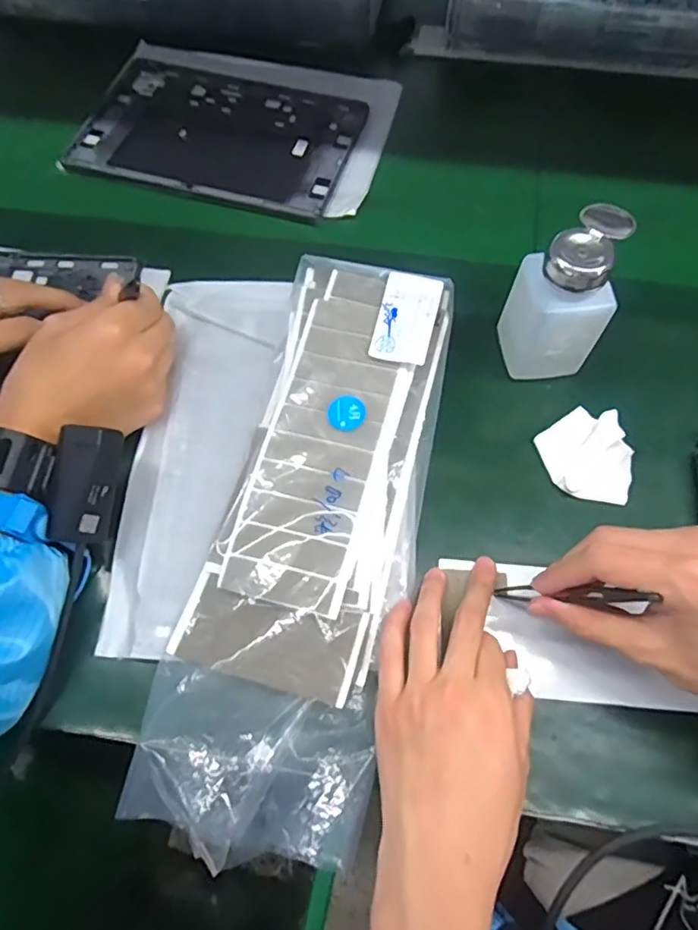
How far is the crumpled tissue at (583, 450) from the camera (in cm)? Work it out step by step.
Edge pixels: (536, 451), (633, 451)
Physical size ≈ 6.8 cm
Size in pixels = 633 − 536 = 97 px
Focal length ≈ 570 px
Distance from the camera = focal length × physical size / size in pixels = 570 × 6.8 / 97 = 40.0 cm
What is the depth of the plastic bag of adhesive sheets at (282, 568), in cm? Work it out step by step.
Edge pixels: (386, 268), (213, 875)
Physical size ≈ 40.5 cm
Size in pixels = √((386 − 213)² + (875 − 268)²) = 631 px
Distance from the camera = focal length × physical size / size in pixels = 570 × 40.5 / 631 = 36.6 cm
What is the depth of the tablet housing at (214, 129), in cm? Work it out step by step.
Edge pixels: (94, 111), (345, 164)
Physical size ≈ 24.9 cm
Size in pixels = √((345 − 94)² + (164 − 111)²) = 257 px
Distance from the camera = focal length × physical size / size in pixels = 570 × 24.9 / 257 = 55.2 cm
